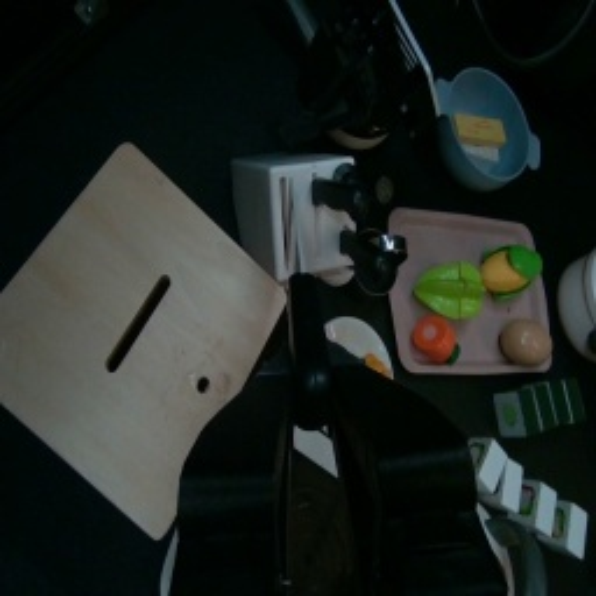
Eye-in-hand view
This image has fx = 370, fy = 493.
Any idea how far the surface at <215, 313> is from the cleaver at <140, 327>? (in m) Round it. 0.05 m
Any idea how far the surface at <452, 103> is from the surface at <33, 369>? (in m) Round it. 0.46 m
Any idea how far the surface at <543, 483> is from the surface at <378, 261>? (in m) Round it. 0.29 m
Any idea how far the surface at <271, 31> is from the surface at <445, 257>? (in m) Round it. 0.29 m
